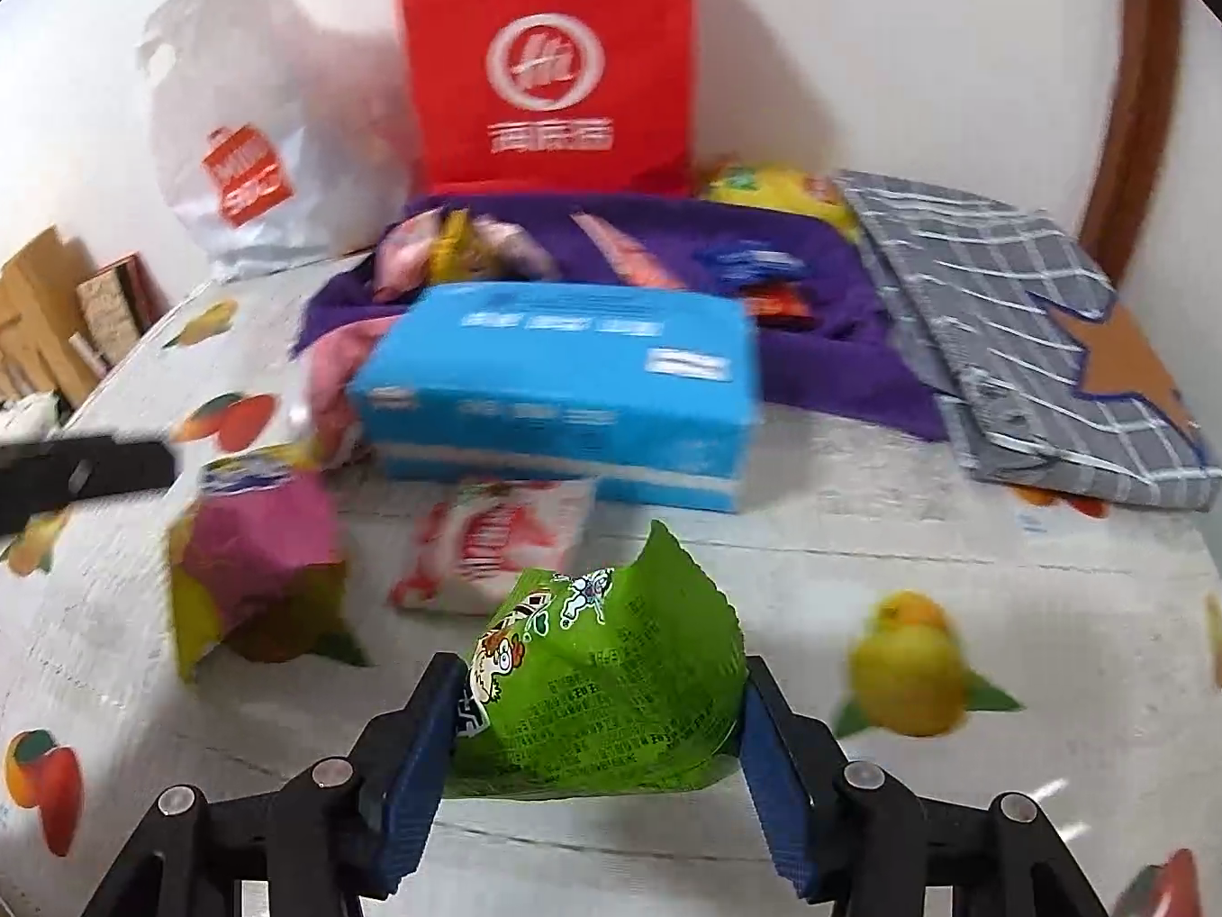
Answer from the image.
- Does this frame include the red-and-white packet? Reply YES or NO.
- YES
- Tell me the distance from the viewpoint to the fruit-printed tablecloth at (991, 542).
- 210 mm
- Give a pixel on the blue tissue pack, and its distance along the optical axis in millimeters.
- (560, 388), 191 mm
